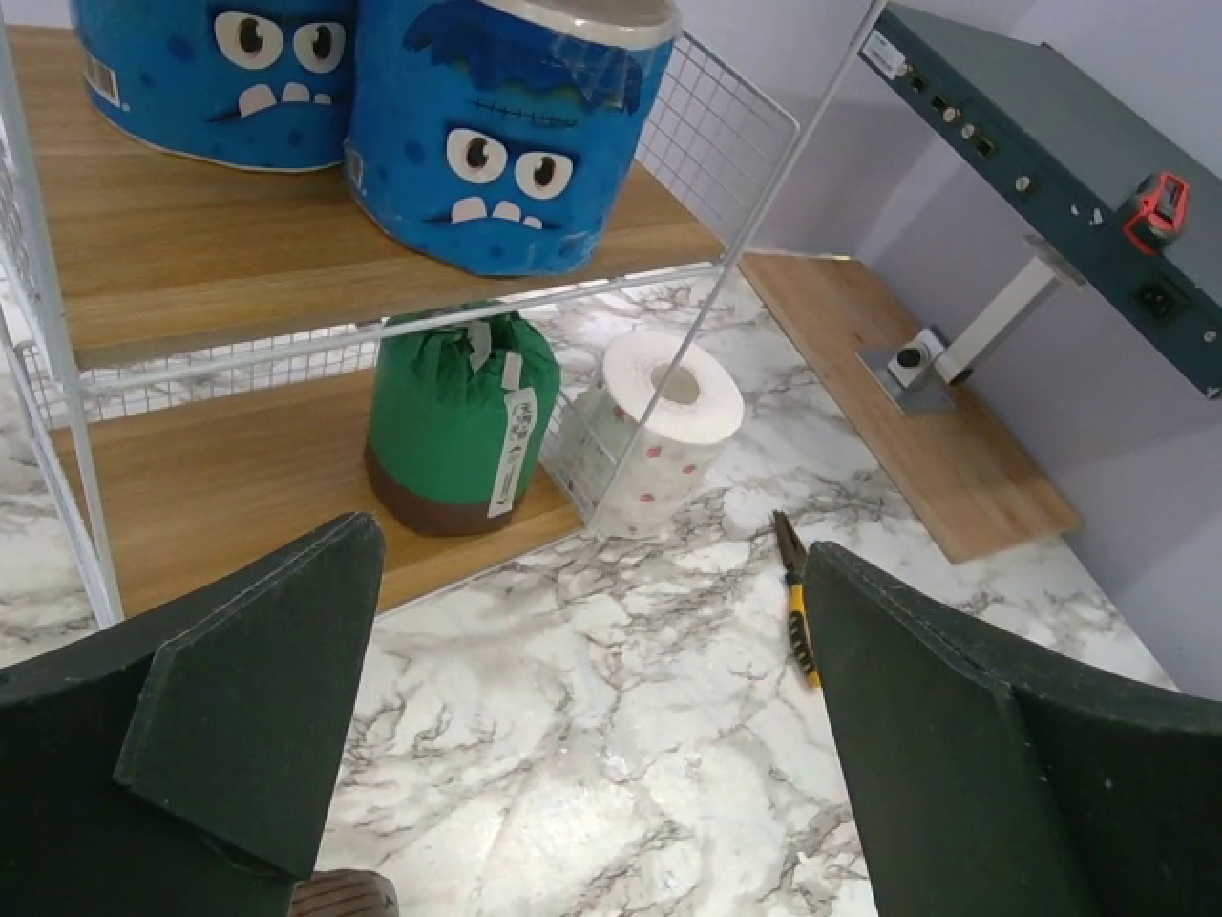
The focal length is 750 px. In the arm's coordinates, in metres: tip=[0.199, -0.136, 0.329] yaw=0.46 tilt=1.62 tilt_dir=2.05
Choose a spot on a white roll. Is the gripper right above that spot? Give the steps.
White roll: at (697, 415)
Spot straight below the gripper: (395, 880)
Offset right in the image ≈ 0.140 m
Offset up in the image ≈ 0.292 m
Image right, in the arm's axes = (cos(yaw), sin(yaw)) = (cos(0.46), sin(0.46)) = (0.896, 0.444)
Image up, in the arm's axes = (-sin(yaw), cos(yaw)) = (-0.444, 0.896)
Move = offset right · image right + offset up · image up = 0.140 · (0.896, 0.444) + 0.292 · (-0.444, 0.896) = (-0.004, 0.324) m
New position = tip + move = (0.199, -0.136) + (-0.004, 0.324) = (0.195, 0.188) m
Distance to move = √((-0.004)² + 0.324²) = 0.324 m
Lined up (within 0.02 m)? 0.324 ≥ 0.02, so no
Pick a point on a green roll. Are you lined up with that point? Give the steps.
Green roll: at (464, 396)
Spot straight below the gripper: (395, 880)
Offset right in the image ≈ -0.018 m, ignoring height (the point only appears right of the landing spot because of the viewpoint)
Offset up in the image ≈ 0.230 m
Image right, in the arm's axes = (cos(yaw), sin(yaw)) = (cos(0.46), sin(0.46)) = (0.896, 0.444)
Image up, in the arm's axes = (-sin(yaw), cos(yaw)) = (-0.444, 0.896)
Move = offset right · image right + offset up · image up = -0.018 · (0.896, 0.444) + 0.230 · (-0.444, 0.896) = (-0.118, 0.198) m
New position = tip + move = (0.199, -0.136) + (-0.118, 0.198) = (0.081, 0.062) m
Distance to move = √((-0.118)² + 0.198²) = 0.230 m
Lined up (within 0.02 m)? 0.230 ≥ 0.02, so no
